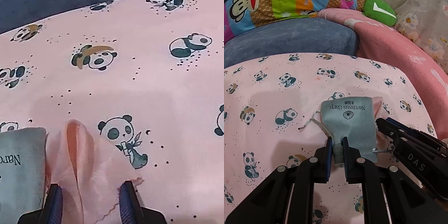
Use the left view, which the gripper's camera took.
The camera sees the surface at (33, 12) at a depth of 41.2 cm.
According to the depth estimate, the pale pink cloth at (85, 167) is 13.0 cm from the camera.
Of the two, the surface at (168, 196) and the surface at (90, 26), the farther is the surface at (90, 26).
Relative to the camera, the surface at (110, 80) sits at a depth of 17.2 cm.
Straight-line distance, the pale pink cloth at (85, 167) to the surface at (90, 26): 13.7 cm.
